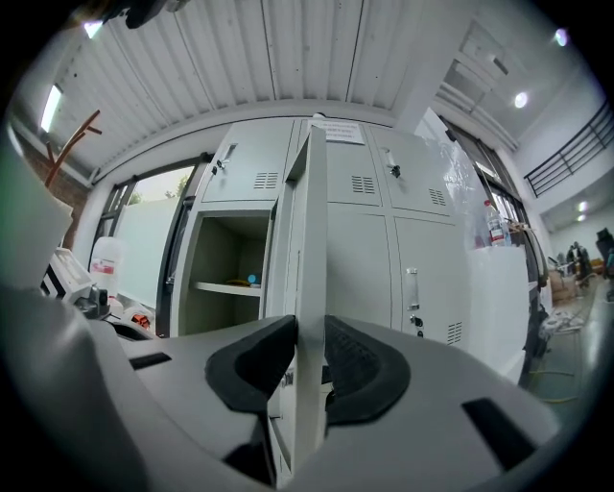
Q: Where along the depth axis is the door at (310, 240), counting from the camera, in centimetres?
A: 11.7 cm
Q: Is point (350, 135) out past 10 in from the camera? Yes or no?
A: Yes
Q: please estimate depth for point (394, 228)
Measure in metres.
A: 0.361 m
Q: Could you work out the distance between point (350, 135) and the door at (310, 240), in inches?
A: 22.1 in
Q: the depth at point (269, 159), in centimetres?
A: 43.2 cm
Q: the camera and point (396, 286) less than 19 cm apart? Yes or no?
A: No
